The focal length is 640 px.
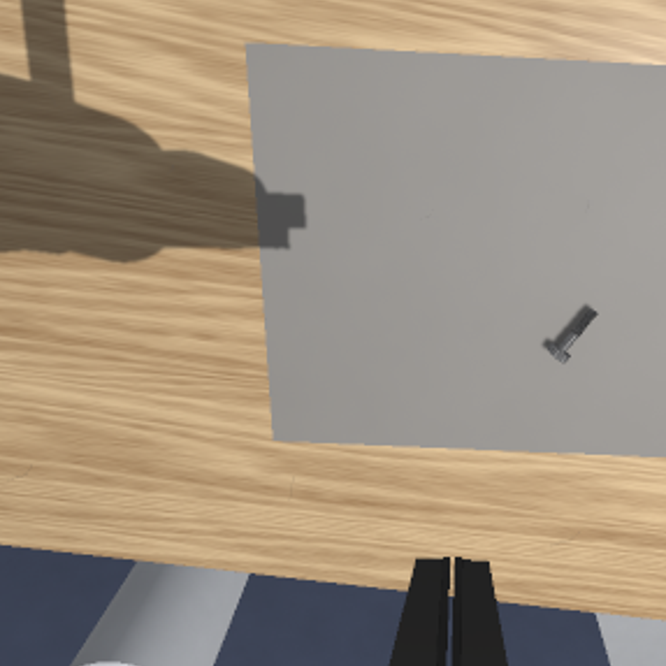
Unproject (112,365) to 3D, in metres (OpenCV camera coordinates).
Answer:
(-0.115, 0.019, 0.372)

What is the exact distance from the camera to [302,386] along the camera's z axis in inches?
14.10

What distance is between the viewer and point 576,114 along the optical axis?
289 millimetres

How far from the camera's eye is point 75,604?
0.803 meters

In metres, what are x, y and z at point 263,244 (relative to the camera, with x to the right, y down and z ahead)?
(-0.032, -0.043, 0.334)

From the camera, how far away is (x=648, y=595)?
0.372m

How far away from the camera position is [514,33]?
0.283 metres

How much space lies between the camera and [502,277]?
319 mm

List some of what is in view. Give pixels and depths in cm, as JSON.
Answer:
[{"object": "bolt", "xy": [572, 337], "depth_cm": 31.5}]

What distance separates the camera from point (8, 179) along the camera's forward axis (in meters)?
0.344

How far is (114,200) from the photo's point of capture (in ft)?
1.113

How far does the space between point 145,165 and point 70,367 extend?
0.393ft
